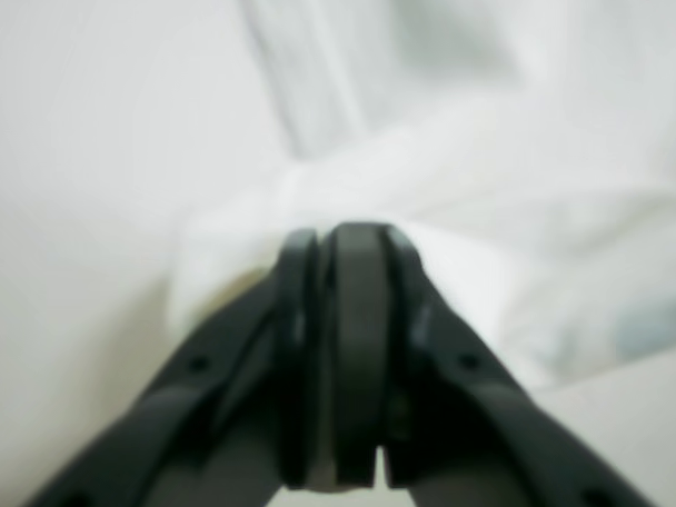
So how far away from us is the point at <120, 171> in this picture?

Approximately 215 mm.

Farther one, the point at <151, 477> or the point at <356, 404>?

The point at <356, 404>.

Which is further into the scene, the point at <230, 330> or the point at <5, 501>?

The point at <5, 501>.

